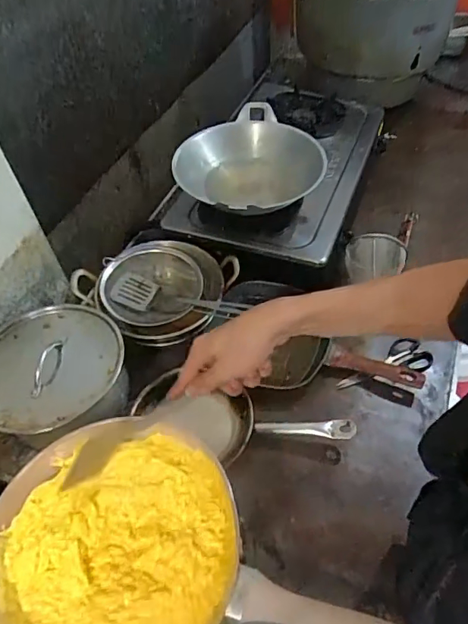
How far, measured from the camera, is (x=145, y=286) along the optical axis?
1.005 metres

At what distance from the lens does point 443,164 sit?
1.318 metres

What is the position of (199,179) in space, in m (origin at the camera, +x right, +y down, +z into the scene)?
(-0.071, -0.280, 1.028)

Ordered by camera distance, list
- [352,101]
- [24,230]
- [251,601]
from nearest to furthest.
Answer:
1. [251,601]
2. [24,230]
3. [352,101]

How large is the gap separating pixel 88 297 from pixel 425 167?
0.938m

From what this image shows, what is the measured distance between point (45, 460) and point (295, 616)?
1.228 feet

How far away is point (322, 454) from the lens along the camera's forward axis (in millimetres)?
828

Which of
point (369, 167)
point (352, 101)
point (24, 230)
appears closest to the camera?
point (24, 230)

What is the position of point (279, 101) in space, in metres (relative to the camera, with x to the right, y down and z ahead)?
(0.127, -0.585, 1.336)

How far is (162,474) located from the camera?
66.5cm

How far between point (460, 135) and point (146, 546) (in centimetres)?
134.5

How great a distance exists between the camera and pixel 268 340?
48.1 centimetres

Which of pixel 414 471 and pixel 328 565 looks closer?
pixel 328 565

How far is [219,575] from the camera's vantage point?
0.582 m

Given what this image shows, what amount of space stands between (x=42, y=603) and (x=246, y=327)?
1.339 feet

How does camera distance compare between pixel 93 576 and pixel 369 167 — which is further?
pixel 369 167

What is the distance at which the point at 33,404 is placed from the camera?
799mm

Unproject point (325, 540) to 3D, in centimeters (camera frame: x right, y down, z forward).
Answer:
(14.0, 35.0, 74.6)

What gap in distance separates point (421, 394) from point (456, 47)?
125.1 cm

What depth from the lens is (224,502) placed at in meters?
0.634

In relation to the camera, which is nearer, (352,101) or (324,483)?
(324,483)

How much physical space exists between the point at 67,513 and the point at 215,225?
1.941 feet

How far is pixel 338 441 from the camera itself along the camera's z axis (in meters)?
0.830
